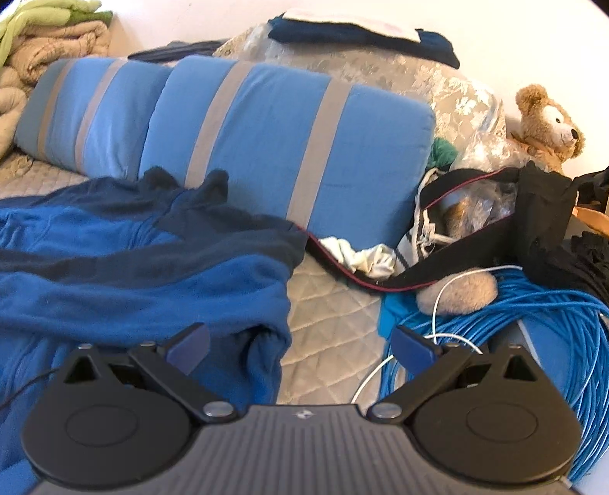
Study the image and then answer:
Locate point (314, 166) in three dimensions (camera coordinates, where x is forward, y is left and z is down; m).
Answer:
(0.492, -0.018, -0.144)

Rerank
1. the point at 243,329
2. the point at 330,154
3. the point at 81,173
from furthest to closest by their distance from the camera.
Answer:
the point at 81,173 → the point at 330,154 → the point at 243,329

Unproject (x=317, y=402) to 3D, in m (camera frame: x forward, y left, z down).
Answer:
(0.267, -0.014, 0.162)

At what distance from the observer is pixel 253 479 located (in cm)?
3.6

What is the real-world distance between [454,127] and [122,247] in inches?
27.13

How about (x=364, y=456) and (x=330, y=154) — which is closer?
(x=364, y=456)

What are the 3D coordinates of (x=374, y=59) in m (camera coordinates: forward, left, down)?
(0.530, -0.156, -0.424)

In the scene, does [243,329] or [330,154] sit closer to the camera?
[243,329]

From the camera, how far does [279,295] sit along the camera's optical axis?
12.22 inches

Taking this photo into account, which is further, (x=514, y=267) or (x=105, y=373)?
(x=514, y=267)

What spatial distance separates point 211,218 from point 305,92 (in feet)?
0.961

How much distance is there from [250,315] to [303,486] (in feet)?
0.804

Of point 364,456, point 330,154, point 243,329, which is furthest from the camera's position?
point 330,154

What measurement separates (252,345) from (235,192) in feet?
1.091

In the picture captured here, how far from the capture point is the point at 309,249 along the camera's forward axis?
1.649 feet

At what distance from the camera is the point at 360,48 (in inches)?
20.64

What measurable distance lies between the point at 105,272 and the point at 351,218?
39.9 cm

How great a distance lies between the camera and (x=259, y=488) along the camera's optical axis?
3.4 cm

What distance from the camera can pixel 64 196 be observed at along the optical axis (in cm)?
42.9

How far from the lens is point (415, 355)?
9.9 cm

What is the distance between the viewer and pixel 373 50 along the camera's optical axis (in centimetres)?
52.1

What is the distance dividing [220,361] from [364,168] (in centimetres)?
38.7

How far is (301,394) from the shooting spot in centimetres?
27.2
